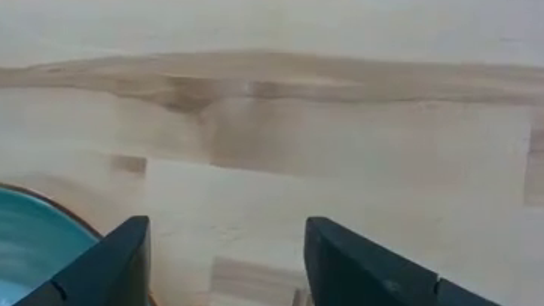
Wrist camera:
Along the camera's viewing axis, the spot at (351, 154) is 23 cm out.
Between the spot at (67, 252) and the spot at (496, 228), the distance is 20 cm.
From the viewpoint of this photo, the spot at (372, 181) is 23 cm away.
